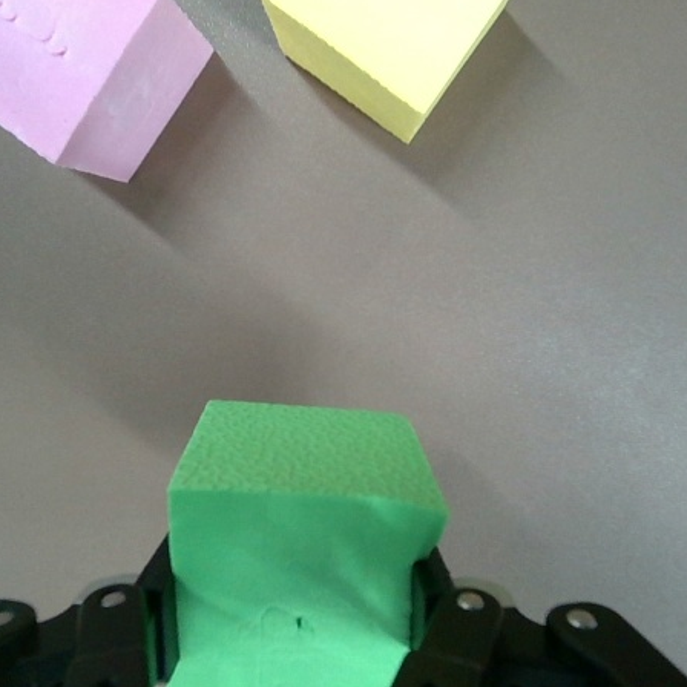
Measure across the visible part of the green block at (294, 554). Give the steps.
Real span ≈ 5.4 cm
Edges: (173, 553), (423, 556)
Span in pixels = √((423 − 173)² + (556 − 553)²) = 250 px
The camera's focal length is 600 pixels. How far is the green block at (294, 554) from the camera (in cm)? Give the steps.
Depth = focal length × real span ÷ span in pixels = 600 × 5.4 ÷ 250 = 13.0 cm
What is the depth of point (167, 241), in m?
0.244
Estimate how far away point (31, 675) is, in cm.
10.3
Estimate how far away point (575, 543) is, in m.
0.258
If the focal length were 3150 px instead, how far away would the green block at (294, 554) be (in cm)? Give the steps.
Depth = focal length × real span ÷ span in pixels = 3150 × 5.4 ÷ 250 = 68.0 cm
